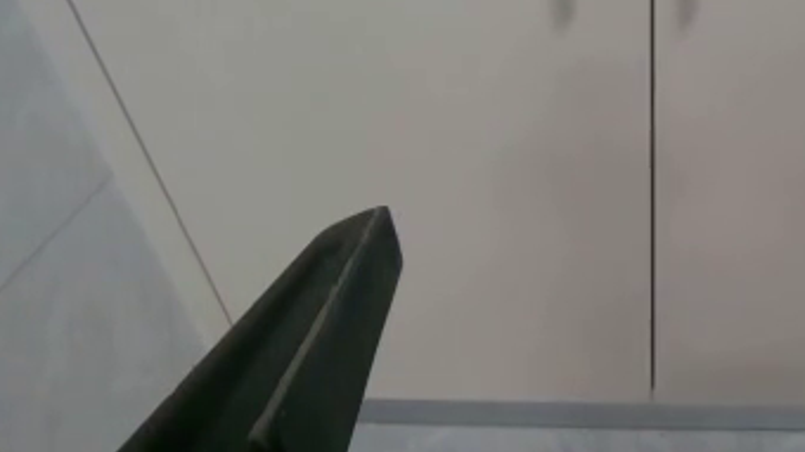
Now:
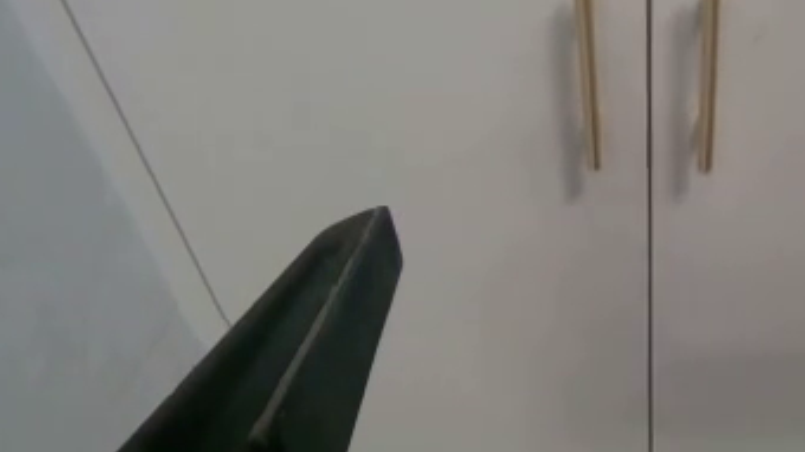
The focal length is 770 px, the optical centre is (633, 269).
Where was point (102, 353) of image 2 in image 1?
[12, 207]
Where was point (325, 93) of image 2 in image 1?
out of view
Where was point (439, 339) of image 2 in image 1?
[411, 217]
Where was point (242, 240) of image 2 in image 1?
[181, 85]
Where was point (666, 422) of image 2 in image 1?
[670, 326]
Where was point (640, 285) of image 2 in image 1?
[641, 142]
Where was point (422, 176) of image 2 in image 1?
out of view
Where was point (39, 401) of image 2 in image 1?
out of view
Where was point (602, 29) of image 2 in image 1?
out of view
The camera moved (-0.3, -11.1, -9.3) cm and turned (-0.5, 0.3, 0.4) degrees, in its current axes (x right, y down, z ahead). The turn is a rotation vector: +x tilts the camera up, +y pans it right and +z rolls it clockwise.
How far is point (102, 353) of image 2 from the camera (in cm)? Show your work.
Same point in image 1: (12, 207)
Lens distortion: too large to triangulate
Depth ≈ 60.2 cm
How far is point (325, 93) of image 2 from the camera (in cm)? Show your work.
Same point in image 1: out of view, so can't triangulate
Depth ≈ 54.3 cm
